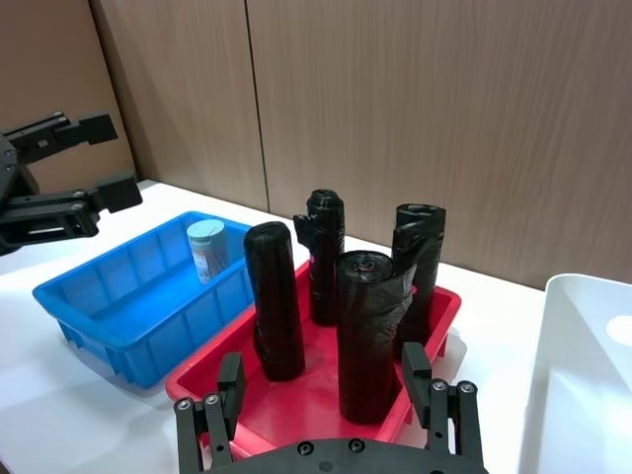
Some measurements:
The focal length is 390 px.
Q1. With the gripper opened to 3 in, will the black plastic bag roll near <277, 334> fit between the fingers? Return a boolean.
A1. True

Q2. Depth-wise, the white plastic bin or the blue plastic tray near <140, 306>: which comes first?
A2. white plastic bin

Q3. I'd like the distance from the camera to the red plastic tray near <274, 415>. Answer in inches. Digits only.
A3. 14.4

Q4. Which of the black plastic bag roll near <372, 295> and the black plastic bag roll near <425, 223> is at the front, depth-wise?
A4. black plastic bag roll near <372, 295>

